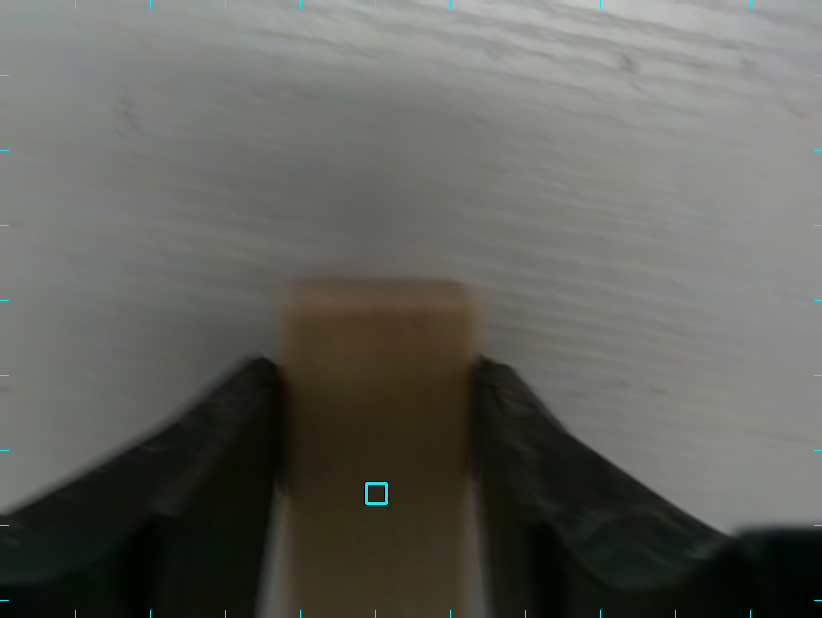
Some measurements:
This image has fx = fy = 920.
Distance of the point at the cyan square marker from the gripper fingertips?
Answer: I estimate 1.8 cm.
